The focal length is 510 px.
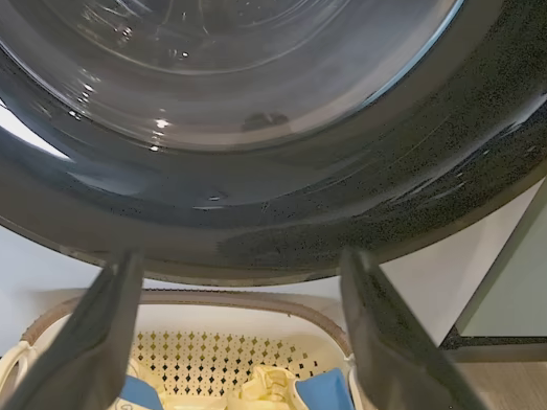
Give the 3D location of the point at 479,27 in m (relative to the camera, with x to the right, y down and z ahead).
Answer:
(0.124, -0.106, 0.310)

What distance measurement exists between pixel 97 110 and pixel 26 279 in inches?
7.93

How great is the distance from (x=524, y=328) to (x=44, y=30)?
0.566 metres

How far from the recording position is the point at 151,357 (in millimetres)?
517

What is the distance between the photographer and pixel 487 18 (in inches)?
12.05

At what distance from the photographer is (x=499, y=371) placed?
0.657 metres

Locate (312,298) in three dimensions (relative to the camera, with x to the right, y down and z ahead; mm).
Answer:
(38, 93, 512)

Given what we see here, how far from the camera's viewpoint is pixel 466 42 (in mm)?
316

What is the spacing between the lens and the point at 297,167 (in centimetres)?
36.8

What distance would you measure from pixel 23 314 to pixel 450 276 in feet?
1.373

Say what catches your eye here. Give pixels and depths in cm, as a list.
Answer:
- basket (224, 351): 52.3 cm
- glossy black washing machine door (224, 32): 34.1 cm

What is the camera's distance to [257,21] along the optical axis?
1.104 feet

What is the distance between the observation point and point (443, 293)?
0.527 metres

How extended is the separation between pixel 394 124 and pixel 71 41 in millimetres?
225

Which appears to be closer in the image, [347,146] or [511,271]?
[347,146]

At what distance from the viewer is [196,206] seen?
36.8cm

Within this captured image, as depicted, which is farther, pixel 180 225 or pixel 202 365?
pixel 202 365
